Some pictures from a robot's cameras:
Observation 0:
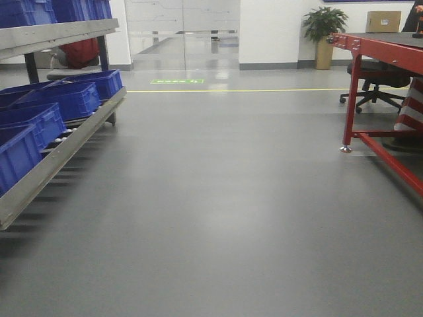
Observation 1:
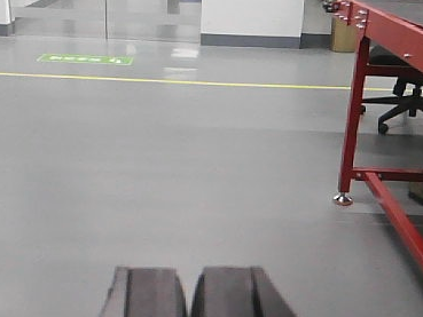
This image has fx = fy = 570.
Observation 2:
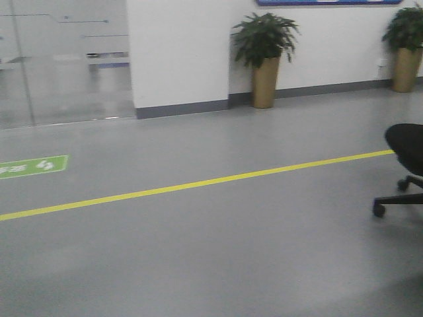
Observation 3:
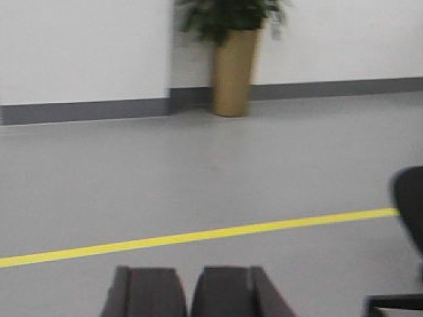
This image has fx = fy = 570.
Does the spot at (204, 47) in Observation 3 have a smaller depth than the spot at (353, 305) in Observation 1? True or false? False.
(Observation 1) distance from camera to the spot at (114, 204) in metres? 2.21
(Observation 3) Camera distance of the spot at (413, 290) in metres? 1.82
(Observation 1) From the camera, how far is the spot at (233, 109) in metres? 3.51
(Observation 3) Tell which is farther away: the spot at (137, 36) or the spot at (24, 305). spot at (137, 36)
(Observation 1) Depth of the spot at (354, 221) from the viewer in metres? 2.19
